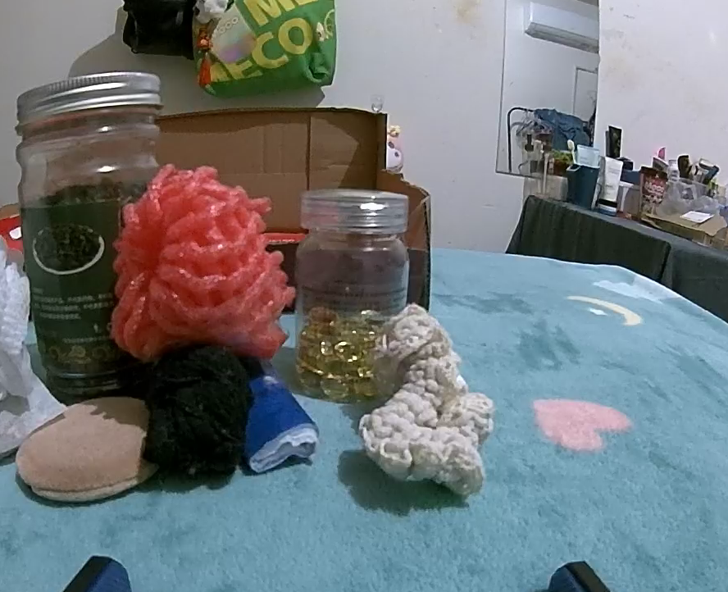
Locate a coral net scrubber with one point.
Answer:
(199, 273)

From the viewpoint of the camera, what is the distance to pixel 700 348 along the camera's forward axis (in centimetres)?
30.4

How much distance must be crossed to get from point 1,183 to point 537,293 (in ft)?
5.04

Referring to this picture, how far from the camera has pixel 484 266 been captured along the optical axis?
1.526ft

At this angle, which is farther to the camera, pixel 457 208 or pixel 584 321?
pixel 457 208

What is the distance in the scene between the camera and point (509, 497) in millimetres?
136

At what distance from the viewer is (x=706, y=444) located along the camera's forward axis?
173 mm

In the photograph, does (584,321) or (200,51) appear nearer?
(584,321)

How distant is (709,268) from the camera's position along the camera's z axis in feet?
2.39

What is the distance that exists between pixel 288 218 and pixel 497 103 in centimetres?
99.7

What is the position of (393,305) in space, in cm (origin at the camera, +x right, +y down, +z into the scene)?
(1.1, 0.4, 19.4)

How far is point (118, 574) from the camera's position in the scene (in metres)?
0.09

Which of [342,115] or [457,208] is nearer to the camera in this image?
[342,115]

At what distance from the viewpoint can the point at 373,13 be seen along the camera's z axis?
120.7 centimetres

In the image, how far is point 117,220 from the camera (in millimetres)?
162

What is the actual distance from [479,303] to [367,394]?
0.550 feet

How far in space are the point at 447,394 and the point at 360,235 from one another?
0.07 m

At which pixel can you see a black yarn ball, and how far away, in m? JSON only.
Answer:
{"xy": [195, 416], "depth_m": 0.128}

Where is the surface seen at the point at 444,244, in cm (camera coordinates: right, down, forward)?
(22.3, -14.8, 139.6)
